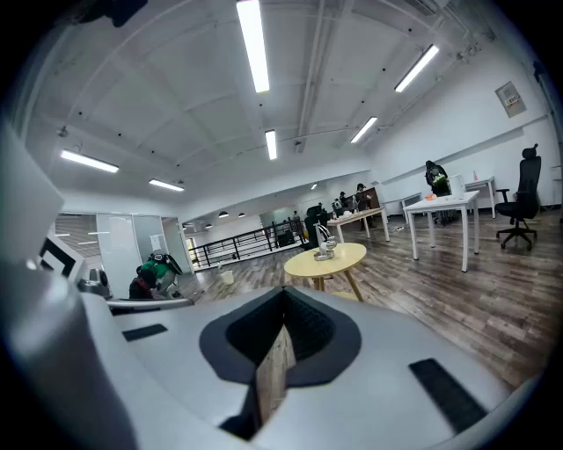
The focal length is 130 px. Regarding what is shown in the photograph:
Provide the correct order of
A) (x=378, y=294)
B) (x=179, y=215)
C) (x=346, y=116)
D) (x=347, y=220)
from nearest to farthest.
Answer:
(x=378, y=294)
(x=347, y=220)
(x=346, y=116)
(x=179, y=215)

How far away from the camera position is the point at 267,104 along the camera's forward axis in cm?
247.7

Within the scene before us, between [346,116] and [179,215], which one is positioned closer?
[346,116]

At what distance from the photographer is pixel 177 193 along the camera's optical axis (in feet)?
15.146

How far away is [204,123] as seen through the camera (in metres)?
2.521

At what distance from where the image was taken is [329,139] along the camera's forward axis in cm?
418.2

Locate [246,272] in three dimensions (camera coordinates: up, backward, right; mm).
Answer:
(-1348, -3389, -970)

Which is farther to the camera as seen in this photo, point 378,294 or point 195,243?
point 195,243

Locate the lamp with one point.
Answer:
[325,241]

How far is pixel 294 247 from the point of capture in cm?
477.5

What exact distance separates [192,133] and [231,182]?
7.422 feet

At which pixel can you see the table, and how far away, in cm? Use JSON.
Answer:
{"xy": [339, 262], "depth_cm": 74.9}

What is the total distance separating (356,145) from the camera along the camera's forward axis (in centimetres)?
467.8

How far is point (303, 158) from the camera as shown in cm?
479.9

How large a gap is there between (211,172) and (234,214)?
1925mm

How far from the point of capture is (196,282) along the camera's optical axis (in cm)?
334.4

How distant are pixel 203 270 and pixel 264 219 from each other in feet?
10.864

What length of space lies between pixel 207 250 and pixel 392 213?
7.665 meters

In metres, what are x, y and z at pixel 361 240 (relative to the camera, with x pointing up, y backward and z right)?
(-0.485, -3.194, 2.089)
